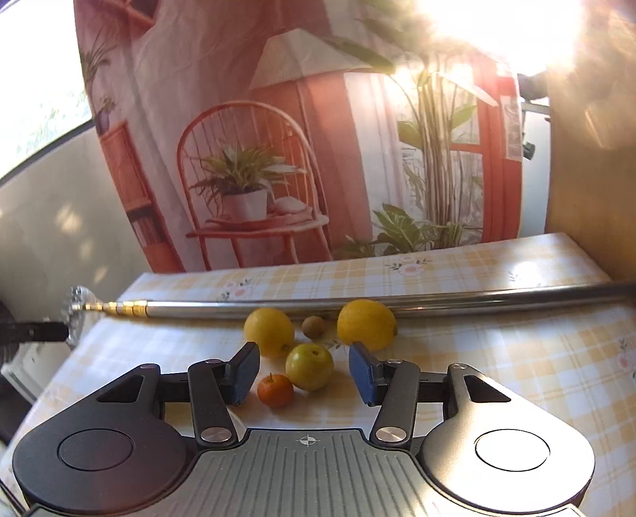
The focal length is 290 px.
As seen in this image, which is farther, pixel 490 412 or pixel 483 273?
pixel 483 273

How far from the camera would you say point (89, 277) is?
1.156m

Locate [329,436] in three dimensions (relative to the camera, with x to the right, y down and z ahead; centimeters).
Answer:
(0.5, 3.4, 5.9)

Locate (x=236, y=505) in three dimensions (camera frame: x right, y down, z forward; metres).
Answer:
(-0.011, 0.037, 0.038)

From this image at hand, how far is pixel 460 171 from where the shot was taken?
0.574 m

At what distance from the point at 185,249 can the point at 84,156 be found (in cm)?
69.4

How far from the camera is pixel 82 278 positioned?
3.734 feet

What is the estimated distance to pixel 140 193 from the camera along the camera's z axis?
34.36 inches

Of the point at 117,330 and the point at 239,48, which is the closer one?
the point at 117,330

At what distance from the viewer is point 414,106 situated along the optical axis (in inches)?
20.95

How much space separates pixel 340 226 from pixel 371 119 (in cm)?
29.0

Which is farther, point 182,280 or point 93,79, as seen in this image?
point 93,79

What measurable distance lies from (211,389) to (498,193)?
0.716m

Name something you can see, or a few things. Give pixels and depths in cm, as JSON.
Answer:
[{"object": "small brown fruit", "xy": [313, 327], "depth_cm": 34.7}, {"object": "yellow checked tablecloth", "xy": [516, 358], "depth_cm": 24.4}, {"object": "small orange mandarin", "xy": [275, 390], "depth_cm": 27.1}, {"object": "green-yellow round fruit", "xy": [309, 366], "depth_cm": 27.2}, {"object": "telescopic metal pole", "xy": [424, 306], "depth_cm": 32.2}]

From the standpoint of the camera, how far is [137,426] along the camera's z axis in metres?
0.054

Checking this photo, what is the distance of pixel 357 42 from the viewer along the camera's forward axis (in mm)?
479

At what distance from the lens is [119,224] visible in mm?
1148

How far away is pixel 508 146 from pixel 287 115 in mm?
515
